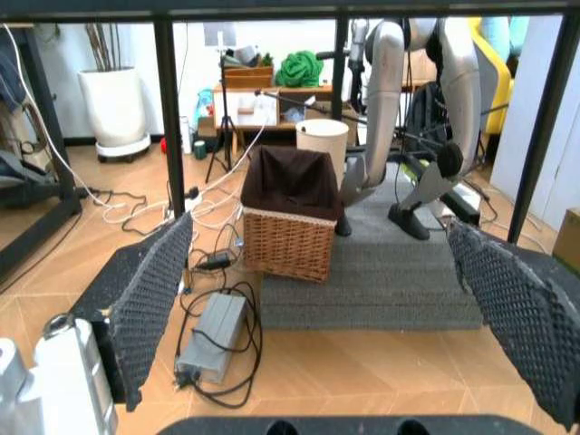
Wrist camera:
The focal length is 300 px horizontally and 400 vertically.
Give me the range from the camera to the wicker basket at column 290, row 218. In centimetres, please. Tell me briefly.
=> Roughly 92 cm from the viewpoint.
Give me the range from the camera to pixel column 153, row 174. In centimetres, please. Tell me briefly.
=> Roughly 205 cm from the viewpoint.
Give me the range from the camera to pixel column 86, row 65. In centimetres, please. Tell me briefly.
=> Roughly 238 cm from the viewpoint.
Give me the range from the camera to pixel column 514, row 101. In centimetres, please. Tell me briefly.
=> Roughly 171 cm from the viewpoint.
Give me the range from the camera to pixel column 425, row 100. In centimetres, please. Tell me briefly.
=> Roughly 216 cm from the viewpoint.
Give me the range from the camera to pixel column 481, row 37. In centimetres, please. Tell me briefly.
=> Roughly 209 cm from the viewpoint.
